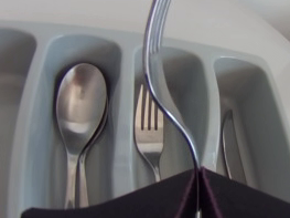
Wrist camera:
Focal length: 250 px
By my estimate, the spot at 30,175 is 13 cm from the camera.
Of the spoon at 79,104 and the spot at 190,183, the camera is farther from the spoon at 79,104.
The spot at 208,101 sits 18 cm from the camera.
The camera is separated from the spot at 113,21 by 29 cm.
